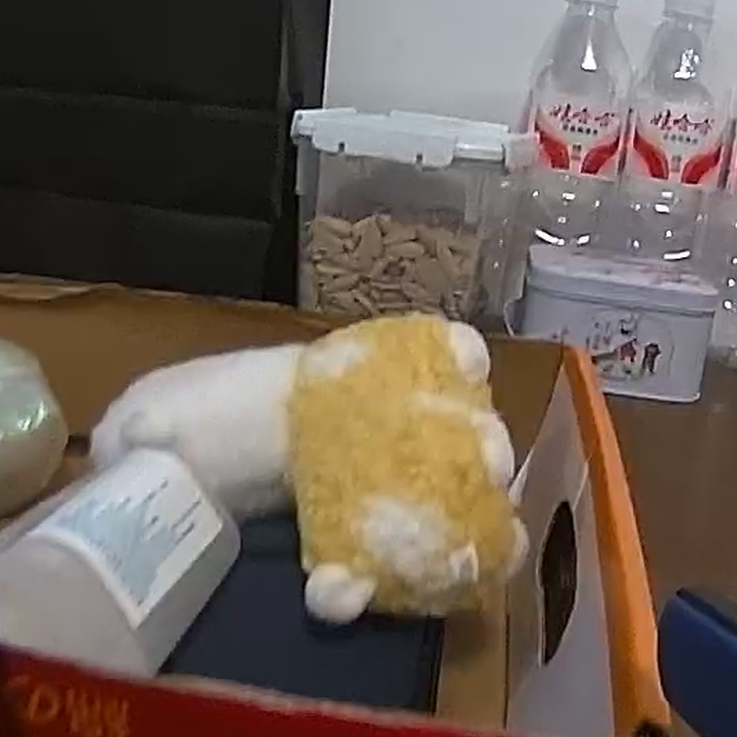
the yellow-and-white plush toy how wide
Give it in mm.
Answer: ~55 mm.
